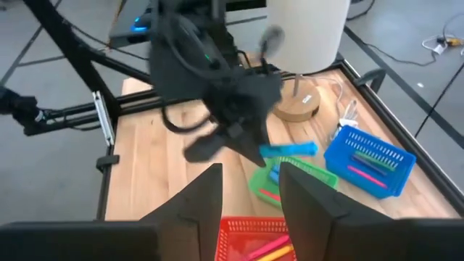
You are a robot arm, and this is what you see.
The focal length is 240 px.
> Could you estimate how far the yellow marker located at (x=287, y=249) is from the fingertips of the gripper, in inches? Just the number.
15.5
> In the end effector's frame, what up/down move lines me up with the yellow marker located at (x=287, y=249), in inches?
down 11.9
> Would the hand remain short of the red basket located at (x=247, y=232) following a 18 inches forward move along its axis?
No
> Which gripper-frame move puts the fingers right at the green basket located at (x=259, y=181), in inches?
right 2.2, down 9.0, forward 13.7
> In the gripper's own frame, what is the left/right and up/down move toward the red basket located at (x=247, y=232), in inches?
right 1.0, down 11.8
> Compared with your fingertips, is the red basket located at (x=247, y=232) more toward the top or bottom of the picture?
Bottom
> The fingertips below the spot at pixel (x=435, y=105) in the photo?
Yes
